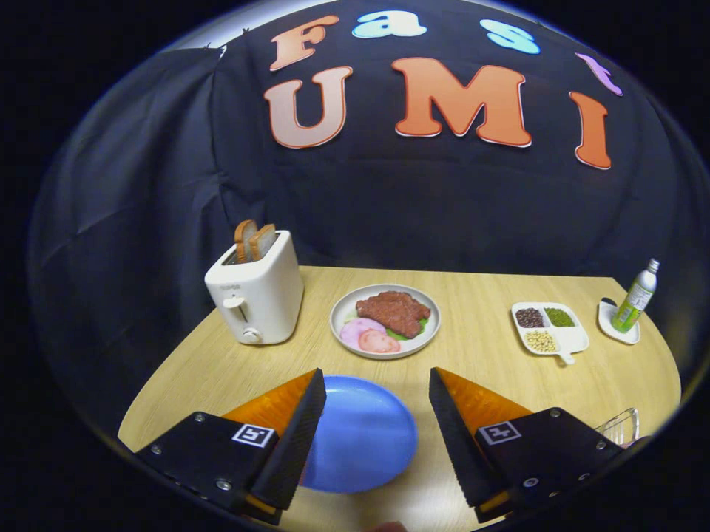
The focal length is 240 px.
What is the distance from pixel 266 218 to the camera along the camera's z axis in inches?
32.05

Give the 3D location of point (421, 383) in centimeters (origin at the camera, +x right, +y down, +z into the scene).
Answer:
(9.2, 19.2, 29.9)

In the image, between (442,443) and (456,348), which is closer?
(442,443)

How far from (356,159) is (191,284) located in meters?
0.753

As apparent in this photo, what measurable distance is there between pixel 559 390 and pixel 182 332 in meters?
1.151

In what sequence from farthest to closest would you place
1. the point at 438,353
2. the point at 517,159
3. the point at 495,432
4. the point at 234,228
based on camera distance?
the point at 234,228, the point at 517,159, the point at 438,353, the point at 495,432

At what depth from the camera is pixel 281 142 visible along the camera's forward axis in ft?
2.054

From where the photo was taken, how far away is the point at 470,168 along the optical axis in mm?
504

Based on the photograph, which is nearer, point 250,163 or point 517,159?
point 517,159

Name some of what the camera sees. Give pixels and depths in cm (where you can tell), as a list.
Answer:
- white toaster [257,292]: 33.8 cm
- wooden table [475,355]: 32.7 cm
- blue plate [359,436]: 22.3 cm
- wire cutlery holder [619,426]
- green bottle [636,297]

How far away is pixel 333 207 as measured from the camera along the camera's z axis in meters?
0.697

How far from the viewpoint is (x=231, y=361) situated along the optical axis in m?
0.361

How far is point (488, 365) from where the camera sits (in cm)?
30.2

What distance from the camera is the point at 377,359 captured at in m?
0.353

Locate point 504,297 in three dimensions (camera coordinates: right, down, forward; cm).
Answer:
(32.6, 7.7, 45.4)

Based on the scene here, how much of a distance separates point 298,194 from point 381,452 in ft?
2.454

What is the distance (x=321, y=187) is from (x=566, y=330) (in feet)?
2.387

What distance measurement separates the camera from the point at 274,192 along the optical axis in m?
0.740
